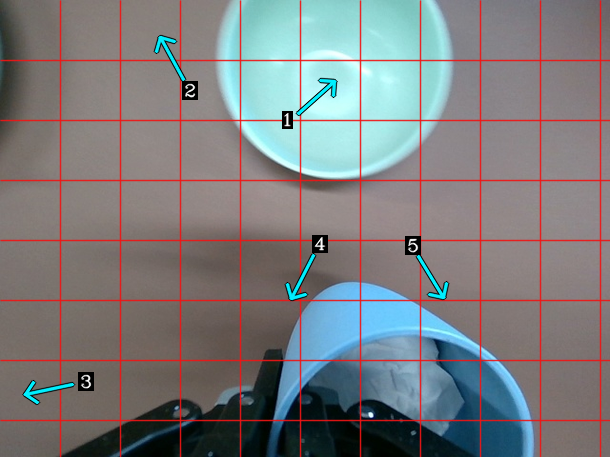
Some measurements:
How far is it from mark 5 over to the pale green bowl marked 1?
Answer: distance from mark 5 to the pale green bowl marked 1 is roughly 184 mm
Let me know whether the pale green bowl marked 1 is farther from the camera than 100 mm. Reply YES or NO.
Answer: YES
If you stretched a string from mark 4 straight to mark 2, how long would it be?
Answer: Measured point to point, mark 4 and mark 2 are 211 mm apart.
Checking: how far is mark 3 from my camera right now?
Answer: The camera is separated from mark 3 by 280 mm.
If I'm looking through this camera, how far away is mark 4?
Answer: As far as I can tell, mark 4 is 285 mm from the camera.
